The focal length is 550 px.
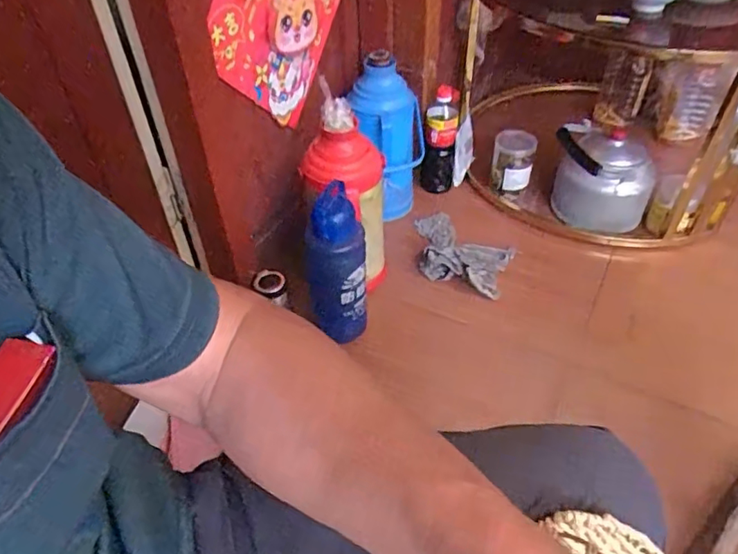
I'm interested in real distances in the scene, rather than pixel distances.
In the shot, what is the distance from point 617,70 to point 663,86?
124mm

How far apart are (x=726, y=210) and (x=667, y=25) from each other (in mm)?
420

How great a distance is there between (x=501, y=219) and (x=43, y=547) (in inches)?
46.15

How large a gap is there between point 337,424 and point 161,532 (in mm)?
181

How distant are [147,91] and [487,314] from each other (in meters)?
0.745

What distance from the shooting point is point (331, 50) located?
1.178 m

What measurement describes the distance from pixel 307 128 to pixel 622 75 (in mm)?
888

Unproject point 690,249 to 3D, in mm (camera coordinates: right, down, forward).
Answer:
(682, -58, 1170)

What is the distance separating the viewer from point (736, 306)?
104.0cm

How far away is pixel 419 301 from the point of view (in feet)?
3.927

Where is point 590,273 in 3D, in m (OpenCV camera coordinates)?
(0.469, -0.008, 1.166)

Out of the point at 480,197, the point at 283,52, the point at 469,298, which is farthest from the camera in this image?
the point at 480,197

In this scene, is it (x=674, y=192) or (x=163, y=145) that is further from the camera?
(x=674, y=192)

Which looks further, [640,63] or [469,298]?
[640,63]

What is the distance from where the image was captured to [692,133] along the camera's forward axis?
140.3cm

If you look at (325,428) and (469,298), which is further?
(469,298)

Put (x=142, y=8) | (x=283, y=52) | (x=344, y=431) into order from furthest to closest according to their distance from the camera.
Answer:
(x=283, y=52) → (x=142, y=8) → (x=344, y=431)

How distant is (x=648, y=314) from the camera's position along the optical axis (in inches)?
42.60

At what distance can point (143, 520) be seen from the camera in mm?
362

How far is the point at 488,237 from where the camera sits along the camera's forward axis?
1309 millimetres

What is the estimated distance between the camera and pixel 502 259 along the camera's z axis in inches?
46.57

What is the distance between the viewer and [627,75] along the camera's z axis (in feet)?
4.707

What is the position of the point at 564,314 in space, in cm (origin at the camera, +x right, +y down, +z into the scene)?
(39.1, 7.4, 110.3)
